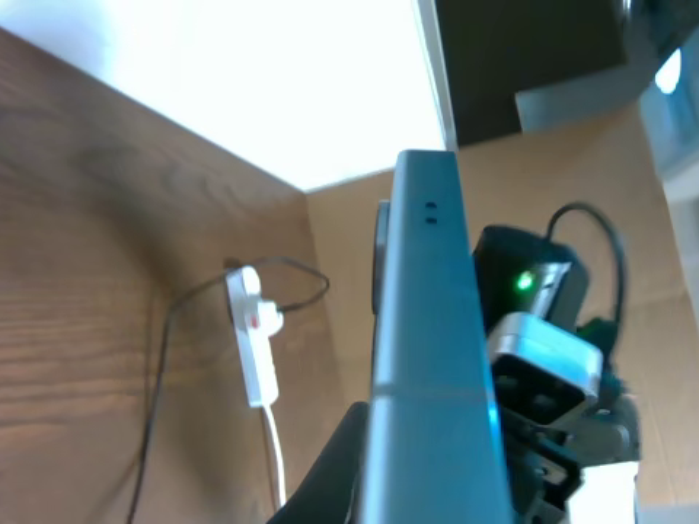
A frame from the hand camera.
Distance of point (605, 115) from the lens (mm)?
926mm
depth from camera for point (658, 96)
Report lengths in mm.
2989mm
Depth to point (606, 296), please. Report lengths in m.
0.918m
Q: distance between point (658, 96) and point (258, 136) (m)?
3.304m
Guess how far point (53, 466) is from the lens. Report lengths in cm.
39.9cm
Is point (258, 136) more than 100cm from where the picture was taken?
no
